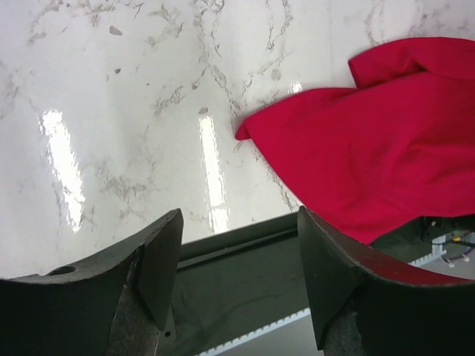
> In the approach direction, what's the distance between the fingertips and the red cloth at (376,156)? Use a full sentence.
The forward offset of the red cloth at (376,156) from the gripper's fingertips along the tool axis is 7.3 in.
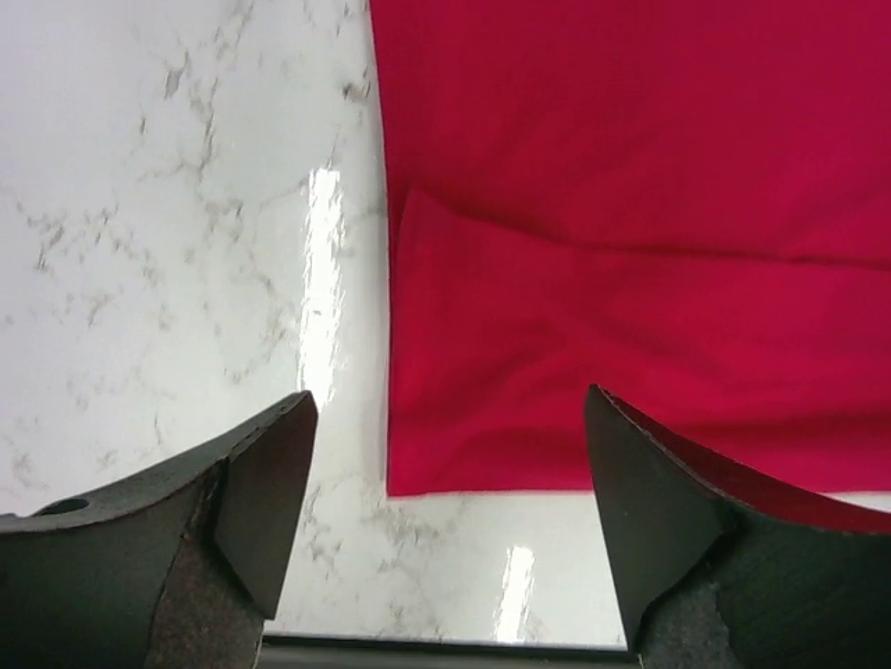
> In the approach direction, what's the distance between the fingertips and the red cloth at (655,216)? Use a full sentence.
The forward offset of the red cloth at (655,216) from the gripper's fingertips along the tool axis is 4.5 in.
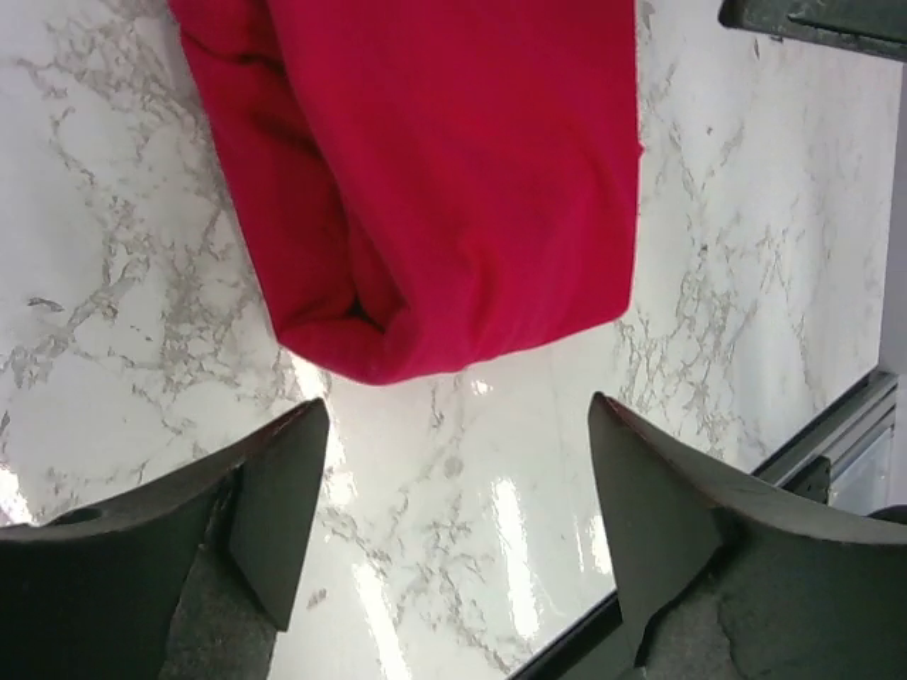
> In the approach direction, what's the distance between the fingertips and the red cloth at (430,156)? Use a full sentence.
The forward offset of the red cloth at (430,156) from the gripper's fingertips along the tool axis is 4.2 in.
